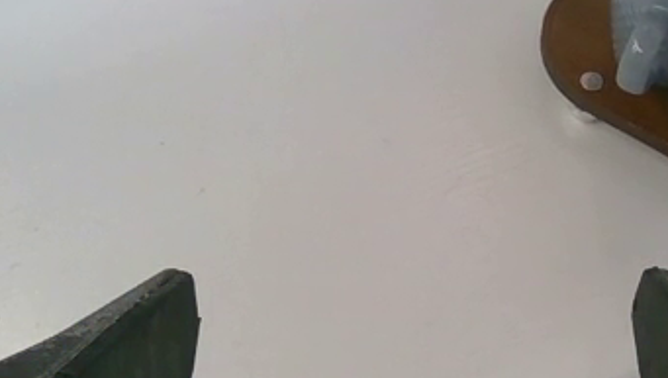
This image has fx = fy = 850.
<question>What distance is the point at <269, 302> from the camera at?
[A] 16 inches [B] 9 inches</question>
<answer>A</answer>
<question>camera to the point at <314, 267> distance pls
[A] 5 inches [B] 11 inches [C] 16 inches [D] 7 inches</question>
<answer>C</answer>
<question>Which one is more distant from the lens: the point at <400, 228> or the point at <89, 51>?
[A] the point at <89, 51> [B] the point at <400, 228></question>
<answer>A</answer>
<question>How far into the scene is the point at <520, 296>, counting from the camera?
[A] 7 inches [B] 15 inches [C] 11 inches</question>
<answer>B</answer>
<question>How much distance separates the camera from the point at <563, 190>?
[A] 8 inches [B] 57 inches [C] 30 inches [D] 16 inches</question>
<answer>D</answer>
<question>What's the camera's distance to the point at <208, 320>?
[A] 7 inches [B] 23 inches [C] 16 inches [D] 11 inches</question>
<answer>C</answer>
